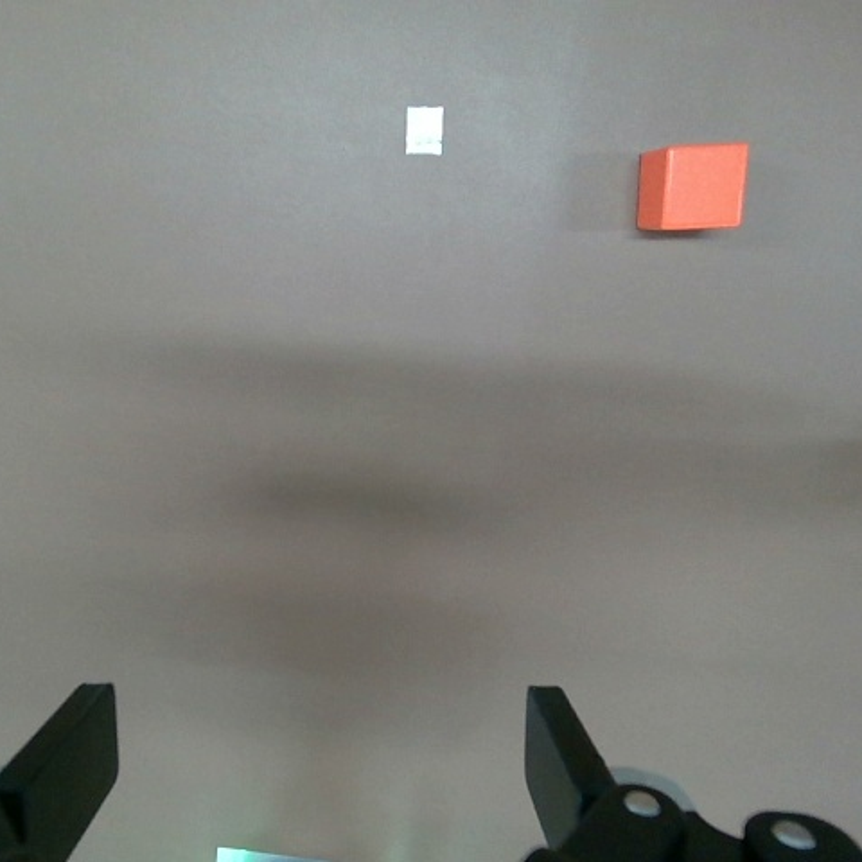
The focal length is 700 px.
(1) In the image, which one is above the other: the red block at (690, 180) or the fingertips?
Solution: The red block at (690, 180)
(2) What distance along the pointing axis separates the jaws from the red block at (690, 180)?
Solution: 284 mm
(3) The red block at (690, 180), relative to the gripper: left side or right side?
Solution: Right
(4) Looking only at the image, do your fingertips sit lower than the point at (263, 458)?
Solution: Yes
